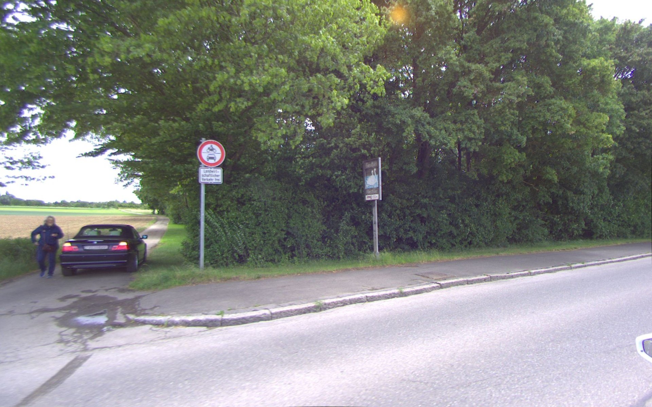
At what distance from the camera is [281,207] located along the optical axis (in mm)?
10900

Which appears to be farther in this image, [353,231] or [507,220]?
[507,220]

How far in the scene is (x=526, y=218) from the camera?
1650 cm

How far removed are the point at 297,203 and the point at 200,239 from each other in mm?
3262

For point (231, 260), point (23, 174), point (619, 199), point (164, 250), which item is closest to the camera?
point (231, 260)

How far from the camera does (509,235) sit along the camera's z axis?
57.4ft

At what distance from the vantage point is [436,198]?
563 inches

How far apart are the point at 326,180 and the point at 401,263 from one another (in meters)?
6.46

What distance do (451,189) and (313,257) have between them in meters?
6.45

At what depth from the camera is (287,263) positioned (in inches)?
400

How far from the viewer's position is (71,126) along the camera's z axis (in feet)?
42.2

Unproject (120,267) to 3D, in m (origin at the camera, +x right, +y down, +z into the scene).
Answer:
(-5.78, 1.64, 9.29)

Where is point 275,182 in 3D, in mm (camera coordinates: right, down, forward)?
(-1713, -732, 10832)

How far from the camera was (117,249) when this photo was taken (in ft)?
29.1

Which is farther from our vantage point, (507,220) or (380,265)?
(507,220)

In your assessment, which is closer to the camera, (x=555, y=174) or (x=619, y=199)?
(x=555, y=174)

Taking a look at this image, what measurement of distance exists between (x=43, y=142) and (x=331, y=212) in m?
11.0

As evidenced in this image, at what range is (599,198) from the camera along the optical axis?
59.3 feet

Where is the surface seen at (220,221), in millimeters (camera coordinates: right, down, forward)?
(-3253, 464, 10085)

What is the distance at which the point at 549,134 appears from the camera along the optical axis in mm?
12565

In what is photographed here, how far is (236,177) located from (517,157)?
9403 mm

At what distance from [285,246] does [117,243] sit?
16.2ft

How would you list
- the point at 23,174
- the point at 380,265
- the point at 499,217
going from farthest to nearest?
the point at 499,217
the point at 23,174
the point at 380,265
